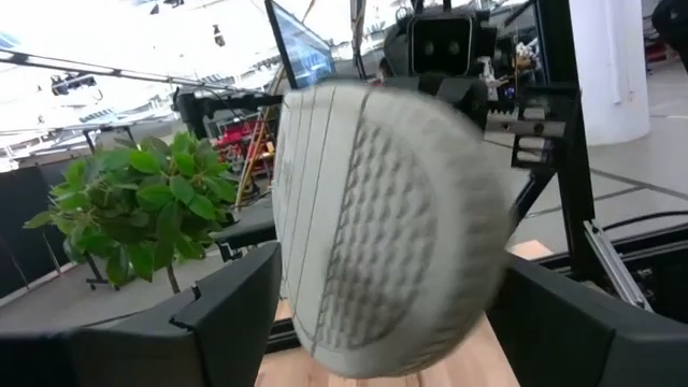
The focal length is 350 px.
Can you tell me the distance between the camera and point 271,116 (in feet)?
3.750

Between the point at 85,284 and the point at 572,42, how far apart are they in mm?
5213

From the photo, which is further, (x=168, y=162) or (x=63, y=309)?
(x=63, y=309)

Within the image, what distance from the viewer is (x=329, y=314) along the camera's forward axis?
0.105 metres

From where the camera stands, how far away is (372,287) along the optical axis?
0.092 metres

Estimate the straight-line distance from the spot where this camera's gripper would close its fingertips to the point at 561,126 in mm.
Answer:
181

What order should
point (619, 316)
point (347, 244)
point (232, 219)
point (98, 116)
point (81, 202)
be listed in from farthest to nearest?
point (98, 116)
point (232, 219)
point (81, 202)
point (347, 244)
point (619, 316)

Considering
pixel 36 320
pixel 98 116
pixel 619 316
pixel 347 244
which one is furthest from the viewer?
pixel 98 116

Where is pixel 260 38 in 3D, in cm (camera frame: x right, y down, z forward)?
(-108.8, -199.9, 436.7)

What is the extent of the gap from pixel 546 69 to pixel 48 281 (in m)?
6.157

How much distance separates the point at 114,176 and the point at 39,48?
12.779ft

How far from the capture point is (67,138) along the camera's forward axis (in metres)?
4.371

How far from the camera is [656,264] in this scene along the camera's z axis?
1.859 ft

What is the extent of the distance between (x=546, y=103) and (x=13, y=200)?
590.0 cm

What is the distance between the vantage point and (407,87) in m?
0.231

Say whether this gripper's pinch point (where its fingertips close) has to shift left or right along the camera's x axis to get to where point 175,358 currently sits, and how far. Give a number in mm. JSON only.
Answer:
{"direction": "left", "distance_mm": 36}

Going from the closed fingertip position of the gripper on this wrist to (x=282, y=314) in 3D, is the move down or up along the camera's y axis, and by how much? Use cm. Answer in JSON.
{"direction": "down", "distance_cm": 23.3}

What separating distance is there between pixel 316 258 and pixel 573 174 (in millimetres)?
554

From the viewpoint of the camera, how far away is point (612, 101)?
11.427 ft

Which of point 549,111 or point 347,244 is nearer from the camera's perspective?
point 347,244

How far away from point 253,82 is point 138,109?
1539 mm

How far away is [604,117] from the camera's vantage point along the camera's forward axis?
3586 mm

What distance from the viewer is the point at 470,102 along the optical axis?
0.705ft

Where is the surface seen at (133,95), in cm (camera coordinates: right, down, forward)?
(-273.7, -130.7, 443.5)

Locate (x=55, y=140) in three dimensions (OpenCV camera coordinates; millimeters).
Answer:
(-3678, -714, 4345)

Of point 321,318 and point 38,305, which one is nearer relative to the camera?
point 321,318

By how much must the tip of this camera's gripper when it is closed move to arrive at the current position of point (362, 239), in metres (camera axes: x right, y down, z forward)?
(-0.006, -0.008, -0.015)
